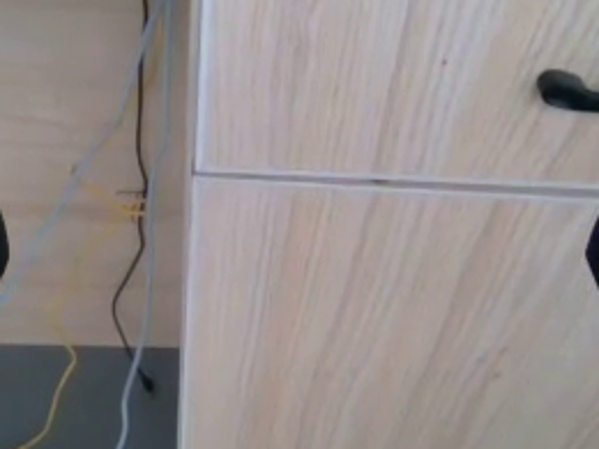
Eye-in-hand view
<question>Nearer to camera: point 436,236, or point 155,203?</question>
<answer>Between point 436,236 and point 155,203, the lens is nearest to point 436,236.</answer>
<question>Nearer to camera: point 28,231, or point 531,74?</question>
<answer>Between point 28,231 and point 531,74, the lens is nearest to point 531,74.</answer>
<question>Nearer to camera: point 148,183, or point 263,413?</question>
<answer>Between point 148,183 and point 263,413, the lens is nearest to point 263,413.</answer>
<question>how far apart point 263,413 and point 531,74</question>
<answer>The direct distance between point 263,413 and point 531,74 works out to 300 millimeters.</answer>
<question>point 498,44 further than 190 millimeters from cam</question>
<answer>yes</answer>
